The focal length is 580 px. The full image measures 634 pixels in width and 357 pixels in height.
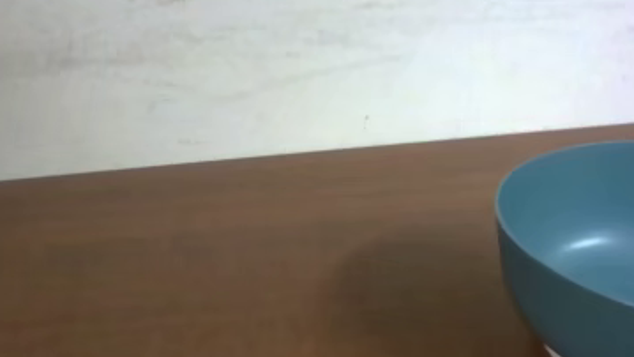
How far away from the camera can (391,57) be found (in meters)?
0.610

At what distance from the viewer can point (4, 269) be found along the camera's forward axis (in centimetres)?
43.7

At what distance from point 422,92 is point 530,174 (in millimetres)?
297

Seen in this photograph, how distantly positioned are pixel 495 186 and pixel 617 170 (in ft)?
0.615

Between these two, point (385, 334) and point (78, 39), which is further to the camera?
point (78, 39)

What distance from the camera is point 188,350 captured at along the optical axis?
35.0cm

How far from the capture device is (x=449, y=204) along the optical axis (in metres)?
0.521

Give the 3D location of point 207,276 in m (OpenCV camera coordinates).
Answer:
(-0.084, 0.074, 0.426)

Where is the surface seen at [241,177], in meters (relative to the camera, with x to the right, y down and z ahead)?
(-0.079, -0.001, 0.584)

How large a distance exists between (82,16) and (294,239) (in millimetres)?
305

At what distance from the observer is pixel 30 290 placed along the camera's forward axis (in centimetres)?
41.1

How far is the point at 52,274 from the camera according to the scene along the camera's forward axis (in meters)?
0.428

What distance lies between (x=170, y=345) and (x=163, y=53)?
1.071 ft

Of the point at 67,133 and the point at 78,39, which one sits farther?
the point at 67,133

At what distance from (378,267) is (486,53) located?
294 millimetres

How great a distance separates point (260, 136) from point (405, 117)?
0.509 feet

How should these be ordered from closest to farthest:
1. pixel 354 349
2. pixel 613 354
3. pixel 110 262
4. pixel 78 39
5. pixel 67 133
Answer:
1. pixel 613 354
2. pixel 354 349
3. pixel 110 262
4. pixel 78 39
5. pixel 67 133

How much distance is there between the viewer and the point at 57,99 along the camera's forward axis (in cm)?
57.6

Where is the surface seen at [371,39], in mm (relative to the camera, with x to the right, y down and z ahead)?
(51, -136, 599)

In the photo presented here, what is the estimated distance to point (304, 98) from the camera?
24.18 inches

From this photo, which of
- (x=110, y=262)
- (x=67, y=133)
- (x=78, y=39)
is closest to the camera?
(x=110, y=262)

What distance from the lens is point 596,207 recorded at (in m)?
0.364

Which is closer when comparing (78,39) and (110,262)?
(110,262)
